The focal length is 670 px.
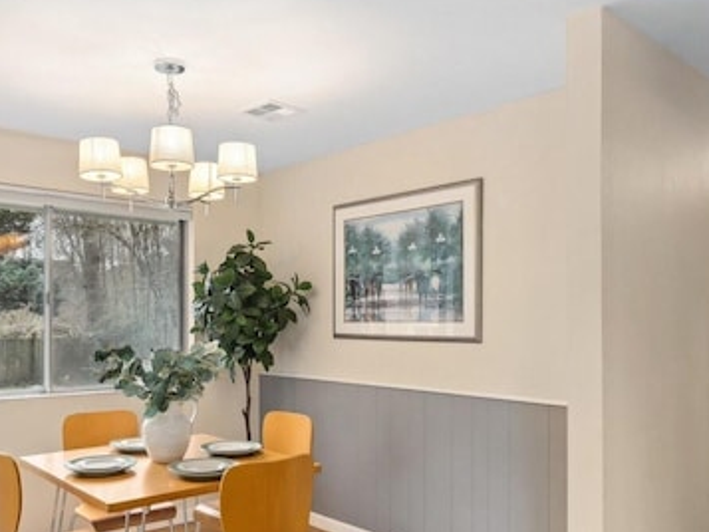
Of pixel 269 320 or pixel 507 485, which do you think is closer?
pixel 507 485

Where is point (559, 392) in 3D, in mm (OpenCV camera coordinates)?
(940, 591, 3117)

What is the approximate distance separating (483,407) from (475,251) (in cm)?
80

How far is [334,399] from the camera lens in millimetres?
4152

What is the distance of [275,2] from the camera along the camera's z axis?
2.30 meters

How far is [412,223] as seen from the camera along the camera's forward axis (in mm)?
3809

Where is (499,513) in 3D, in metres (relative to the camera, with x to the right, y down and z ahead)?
(0.70, 1.22, 3.23)

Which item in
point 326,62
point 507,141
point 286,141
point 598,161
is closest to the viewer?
point 598,161

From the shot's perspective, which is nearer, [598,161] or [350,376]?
[598,161]

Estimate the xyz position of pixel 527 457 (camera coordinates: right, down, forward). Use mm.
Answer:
(814, 916, 3162)

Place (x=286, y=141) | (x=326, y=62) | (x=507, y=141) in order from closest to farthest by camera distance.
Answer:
(x=326, y=62), (x=507, y=141), (x=286, y=141)

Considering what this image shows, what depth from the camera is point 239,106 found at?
10.9 feet

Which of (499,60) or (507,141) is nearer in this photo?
(499,60)

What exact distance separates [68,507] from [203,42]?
8.93 ft

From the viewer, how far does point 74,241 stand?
397 cm

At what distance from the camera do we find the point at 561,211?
3176 millimetres

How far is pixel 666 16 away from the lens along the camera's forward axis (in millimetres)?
2467

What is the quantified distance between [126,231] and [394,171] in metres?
1.75

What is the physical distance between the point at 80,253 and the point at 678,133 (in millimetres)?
3217

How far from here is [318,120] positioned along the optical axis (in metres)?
3.60

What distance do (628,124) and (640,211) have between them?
31 cm

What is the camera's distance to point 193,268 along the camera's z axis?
4458 mm

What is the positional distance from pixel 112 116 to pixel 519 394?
8.13 feet
